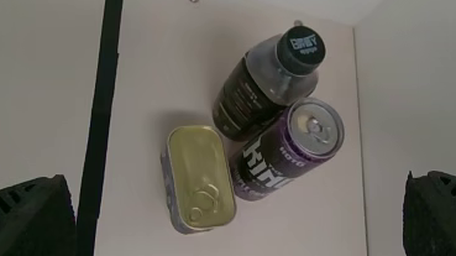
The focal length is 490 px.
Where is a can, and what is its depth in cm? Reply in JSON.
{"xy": [307, 135], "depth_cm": 40.3}
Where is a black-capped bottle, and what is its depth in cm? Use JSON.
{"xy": [274, 76], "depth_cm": 42.9}
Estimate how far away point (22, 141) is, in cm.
44.9
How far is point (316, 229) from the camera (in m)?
0.552
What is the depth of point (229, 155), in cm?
53.3
